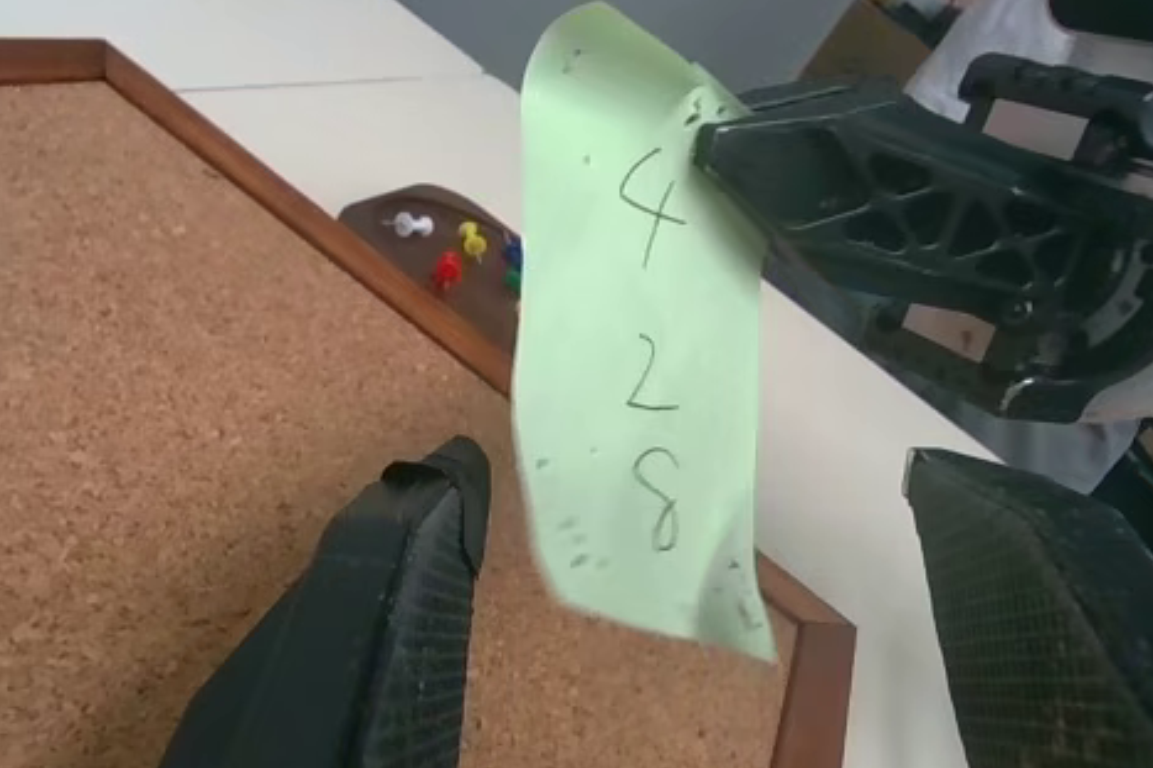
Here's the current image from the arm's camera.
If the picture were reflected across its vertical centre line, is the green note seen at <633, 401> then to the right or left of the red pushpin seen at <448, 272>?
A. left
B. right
A.
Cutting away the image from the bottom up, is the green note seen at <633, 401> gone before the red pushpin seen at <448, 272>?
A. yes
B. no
A.
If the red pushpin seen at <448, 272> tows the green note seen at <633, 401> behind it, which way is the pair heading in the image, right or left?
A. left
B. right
A.
